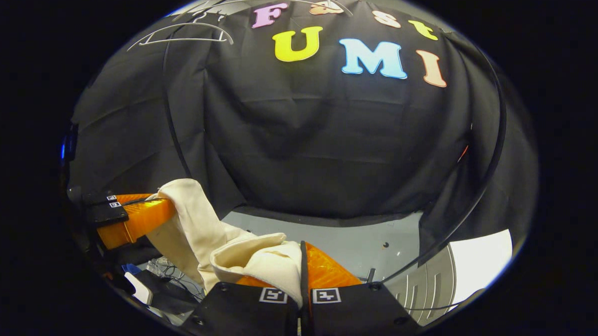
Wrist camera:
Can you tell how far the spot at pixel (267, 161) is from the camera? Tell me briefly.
It's about 87.6 cm away.
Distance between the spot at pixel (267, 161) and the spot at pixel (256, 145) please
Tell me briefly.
Looks like 12.0 cm.
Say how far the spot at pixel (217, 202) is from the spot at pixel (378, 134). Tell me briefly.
Close to 114.5 cm.
